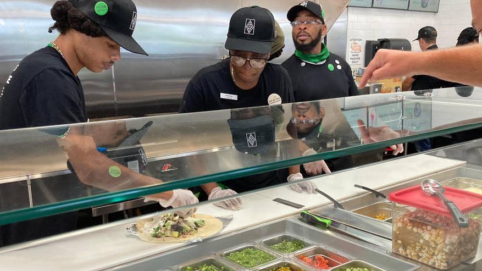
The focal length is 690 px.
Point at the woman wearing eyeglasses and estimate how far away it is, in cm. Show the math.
Location: (244, 92)
Edge pixels: (241, 205), (243, 7)
Size in pixels = sqrt((243 - 241)^2 + (205 - 7)^2) = 198 px
Physical size: about 71.3 cm
Depth = focal length * physical size / size in pixels = 690 * 71.3 / 198 = 248.5 cm
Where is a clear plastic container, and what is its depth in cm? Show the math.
Location: (436, 226)
Edge pixels: (392, 224), (480, 229)
Size in pixels = sqrt((480 - 392)^2 + (229 - 224)^2) = 88 px
Physical size: about 20.7 cm
Depth = focal length * physical size / size in pixels = 690 * 20.7 / 88 = 162.3 cm
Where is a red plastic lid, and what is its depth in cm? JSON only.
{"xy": [437, 203], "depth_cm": 160.3}
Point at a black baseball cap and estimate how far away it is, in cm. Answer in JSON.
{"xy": [108, 11], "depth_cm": 195.2}
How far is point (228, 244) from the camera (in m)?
1.78
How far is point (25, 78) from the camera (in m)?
1.85
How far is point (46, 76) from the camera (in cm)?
184.6
